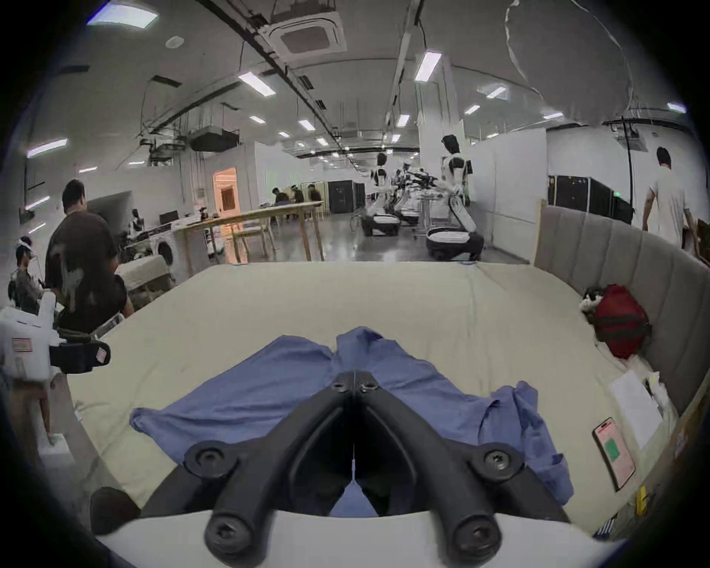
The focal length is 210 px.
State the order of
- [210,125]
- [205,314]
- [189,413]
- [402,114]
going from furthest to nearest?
[402,114] → [210,125] → [205,314] → [189,413]

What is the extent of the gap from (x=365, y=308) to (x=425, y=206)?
3.832 metres

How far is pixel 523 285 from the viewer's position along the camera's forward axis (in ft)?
2.278

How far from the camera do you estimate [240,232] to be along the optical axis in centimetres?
283.8

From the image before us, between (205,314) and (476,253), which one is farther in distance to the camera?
(476,253)

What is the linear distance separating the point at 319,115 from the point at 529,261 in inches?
293.55

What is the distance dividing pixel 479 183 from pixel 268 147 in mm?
6999

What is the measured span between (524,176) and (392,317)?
9.296ft

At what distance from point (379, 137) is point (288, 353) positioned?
8.752m

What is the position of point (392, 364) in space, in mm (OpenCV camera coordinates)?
(76, 163, 407)

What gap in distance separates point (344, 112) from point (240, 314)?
8.866 metres

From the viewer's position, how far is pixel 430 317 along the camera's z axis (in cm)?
56.0

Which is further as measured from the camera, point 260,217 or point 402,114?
point 402,114

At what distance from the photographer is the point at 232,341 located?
1.598 feet

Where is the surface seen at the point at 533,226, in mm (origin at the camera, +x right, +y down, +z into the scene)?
(2220, -726, 1926)

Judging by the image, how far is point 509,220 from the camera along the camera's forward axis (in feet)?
7.700

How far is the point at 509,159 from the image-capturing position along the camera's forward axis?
2.025m

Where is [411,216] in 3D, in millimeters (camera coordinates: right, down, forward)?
(1276, -1530, 4490)

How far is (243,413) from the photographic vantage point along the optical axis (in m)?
0.292

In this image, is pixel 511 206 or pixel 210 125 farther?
pixel 210 125

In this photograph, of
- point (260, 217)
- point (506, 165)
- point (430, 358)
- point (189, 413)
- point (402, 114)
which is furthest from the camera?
point (402, 114)

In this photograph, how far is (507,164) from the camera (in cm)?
209.9

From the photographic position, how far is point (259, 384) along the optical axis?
359 millimetres
